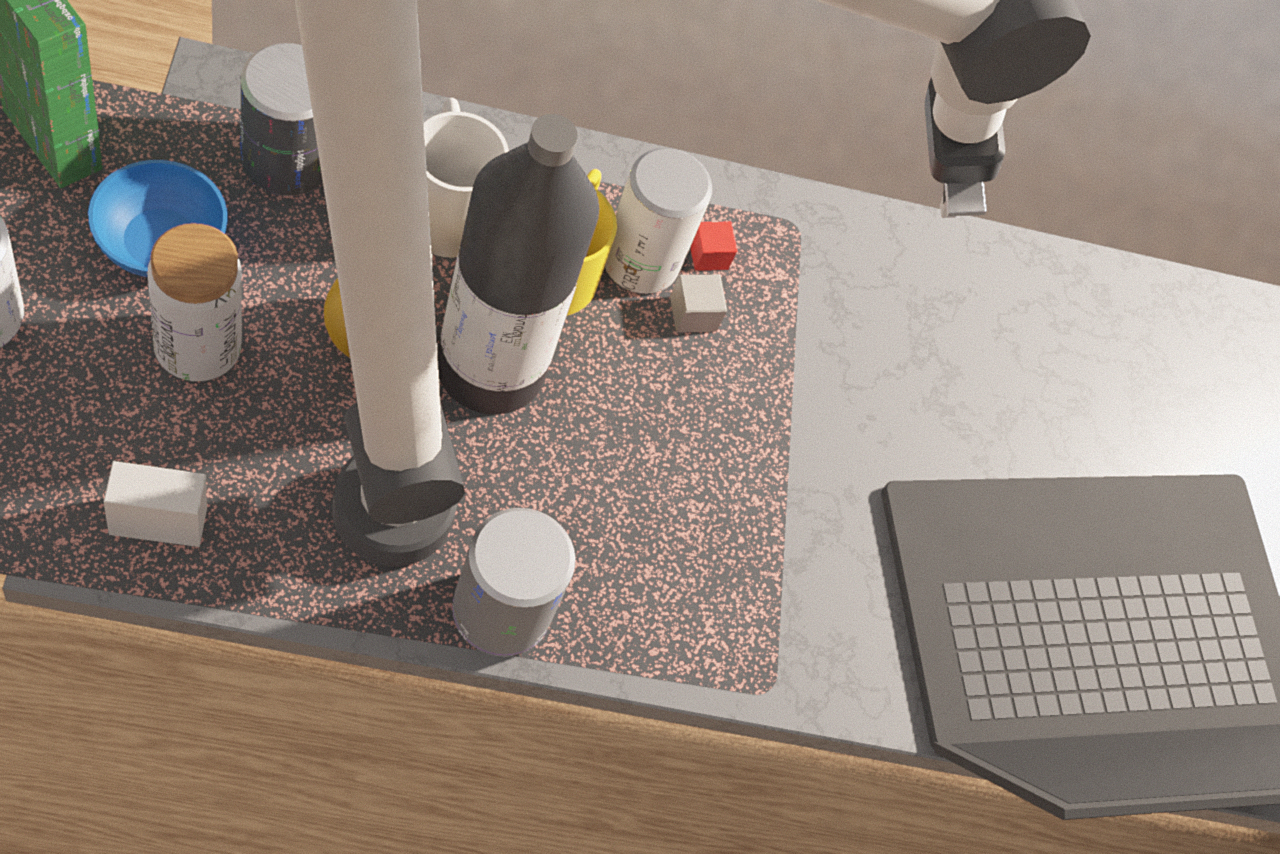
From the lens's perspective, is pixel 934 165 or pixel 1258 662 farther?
pixel 1258 662

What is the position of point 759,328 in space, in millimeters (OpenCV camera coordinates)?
(100, -83, 1432)

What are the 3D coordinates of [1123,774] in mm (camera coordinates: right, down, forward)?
(334, 240, 1175)

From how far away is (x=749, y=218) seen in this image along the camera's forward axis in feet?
4.862

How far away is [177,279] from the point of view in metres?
1.193

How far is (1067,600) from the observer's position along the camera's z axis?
1.362 meters

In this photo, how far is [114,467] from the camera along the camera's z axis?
1.195 m

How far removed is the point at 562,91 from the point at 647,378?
429 millimetres

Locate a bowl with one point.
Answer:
(150, 209)

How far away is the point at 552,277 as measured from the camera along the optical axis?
117.0cm

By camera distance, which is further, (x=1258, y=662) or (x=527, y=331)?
(x=1258, y=662)

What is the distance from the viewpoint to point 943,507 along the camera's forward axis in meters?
1.377

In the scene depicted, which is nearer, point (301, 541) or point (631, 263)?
point (301, 541)

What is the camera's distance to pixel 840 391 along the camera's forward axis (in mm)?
1421

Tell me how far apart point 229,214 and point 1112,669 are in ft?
2.598

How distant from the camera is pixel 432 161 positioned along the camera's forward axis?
54.91 inches

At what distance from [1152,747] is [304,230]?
0.772 meters

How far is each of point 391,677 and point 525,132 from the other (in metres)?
0.891
